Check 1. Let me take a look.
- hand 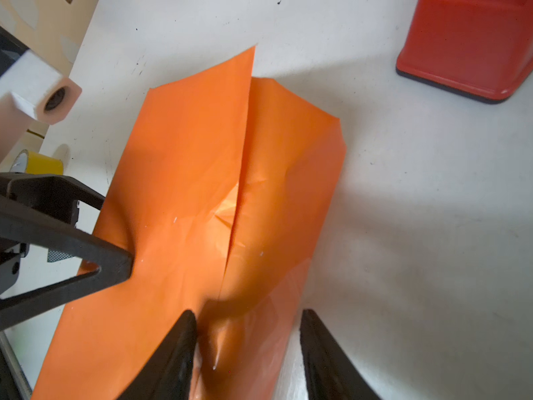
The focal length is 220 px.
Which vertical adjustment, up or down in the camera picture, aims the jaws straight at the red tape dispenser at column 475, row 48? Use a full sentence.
In the camera picture, the jaws need to travel toward the red tape dispenser at column 475, row 48 by going up.
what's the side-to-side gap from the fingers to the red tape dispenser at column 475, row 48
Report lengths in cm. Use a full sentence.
The side offset from the fingertips to the red tape dispenser at column 475, row 48 works out to 11.0 centimetres right.
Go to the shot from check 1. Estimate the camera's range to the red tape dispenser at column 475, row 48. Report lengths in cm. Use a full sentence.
From the lens, the red tape dispenser at column 475, row 48 is about 10.6 centimetres away.
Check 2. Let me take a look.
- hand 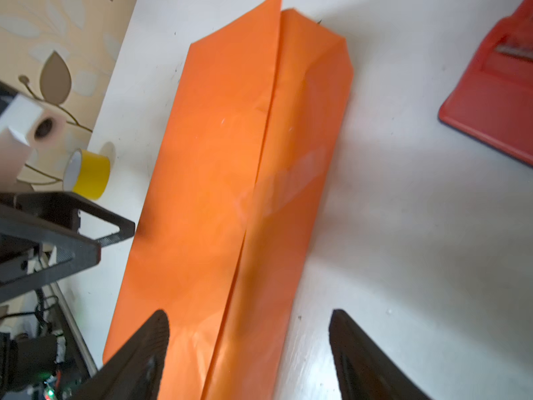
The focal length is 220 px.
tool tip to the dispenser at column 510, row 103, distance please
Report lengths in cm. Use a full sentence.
The dispenser at column 510, row 103 sits 15.0 centimetres from the gripper's fingertips.
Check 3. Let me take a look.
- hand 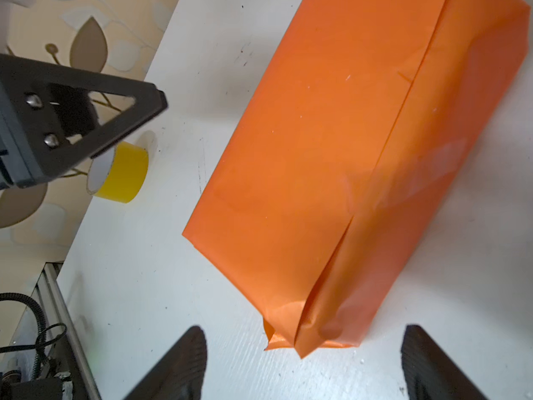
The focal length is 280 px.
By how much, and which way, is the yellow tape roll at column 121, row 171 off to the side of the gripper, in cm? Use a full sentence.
Centering the tool tip on the yellow tape roll at column 121, row 171 calls for a sideways translation of 26.6 centimetres left.
